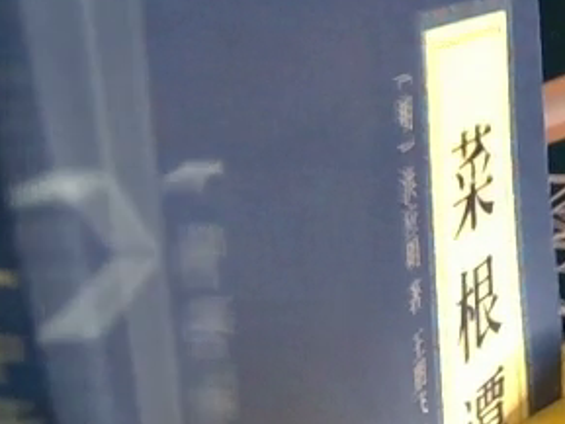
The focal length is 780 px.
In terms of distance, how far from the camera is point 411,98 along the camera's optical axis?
10.8cm

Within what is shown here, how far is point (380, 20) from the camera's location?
0.338 feet

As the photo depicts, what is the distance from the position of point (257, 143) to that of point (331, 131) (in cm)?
1.5

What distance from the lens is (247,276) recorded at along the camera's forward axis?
0.07m

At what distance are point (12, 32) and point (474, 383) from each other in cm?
9.9

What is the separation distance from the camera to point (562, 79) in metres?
0.57

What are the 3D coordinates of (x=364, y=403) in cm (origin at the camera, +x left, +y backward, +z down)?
(-1.0, -9.7, 2.5)

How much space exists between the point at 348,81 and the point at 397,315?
0.108ft

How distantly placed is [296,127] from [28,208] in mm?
35

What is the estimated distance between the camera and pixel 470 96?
0.12m

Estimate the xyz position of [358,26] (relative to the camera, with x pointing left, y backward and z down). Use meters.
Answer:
(-0.009, -0.098, -0.022)

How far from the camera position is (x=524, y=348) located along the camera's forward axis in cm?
14.5

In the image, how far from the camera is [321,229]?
8.7 cm

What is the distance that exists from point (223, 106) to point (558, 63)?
0.55 m

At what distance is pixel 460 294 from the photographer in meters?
0.12

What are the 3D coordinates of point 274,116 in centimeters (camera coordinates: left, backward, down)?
(0.1, -8.0, -0.9)

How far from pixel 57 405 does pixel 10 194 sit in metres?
0.02

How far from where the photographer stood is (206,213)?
70 millimetres
